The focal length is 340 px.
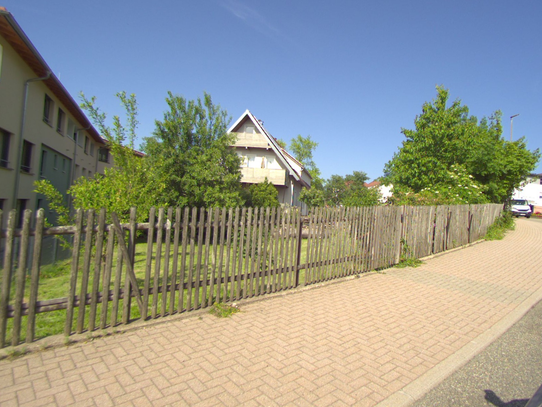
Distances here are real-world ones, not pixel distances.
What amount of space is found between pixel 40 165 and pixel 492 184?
25076 mm

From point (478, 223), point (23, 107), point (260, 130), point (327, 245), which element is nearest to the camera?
point (327, 245)

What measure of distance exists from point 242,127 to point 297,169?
336 inches

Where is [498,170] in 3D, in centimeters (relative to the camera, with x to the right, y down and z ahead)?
(931, -129, 1365)

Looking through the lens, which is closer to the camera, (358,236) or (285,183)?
(358,236)

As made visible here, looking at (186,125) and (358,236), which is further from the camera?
(186,125)

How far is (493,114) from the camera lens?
52.4ft

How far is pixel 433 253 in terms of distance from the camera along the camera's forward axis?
8.38 metres

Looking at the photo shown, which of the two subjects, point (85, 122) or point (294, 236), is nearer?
point (294, 236)

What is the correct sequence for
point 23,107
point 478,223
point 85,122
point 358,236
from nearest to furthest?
1. point 358,236
2. point 478,223
3. point 23,107
4. point 85,122

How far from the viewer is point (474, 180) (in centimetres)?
1412

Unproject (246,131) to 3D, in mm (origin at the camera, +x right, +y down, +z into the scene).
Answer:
(-2605, -7551, 37672)

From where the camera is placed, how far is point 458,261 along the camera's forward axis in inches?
307

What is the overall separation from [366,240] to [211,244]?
127 inches

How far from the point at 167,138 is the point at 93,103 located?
11.6m

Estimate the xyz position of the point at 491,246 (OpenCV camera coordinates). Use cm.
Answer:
(673, 125, 1020)

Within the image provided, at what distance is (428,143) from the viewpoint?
15655 millimetres

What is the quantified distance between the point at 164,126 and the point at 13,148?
23.0 ft

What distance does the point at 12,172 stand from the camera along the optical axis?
55.0 ft

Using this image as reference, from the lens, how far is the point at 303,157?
74.7 m

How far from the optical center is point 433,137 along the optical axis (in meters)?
16.7

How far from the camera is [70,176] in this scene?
2886cm

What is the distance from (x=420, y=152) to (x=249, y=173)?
18.2m
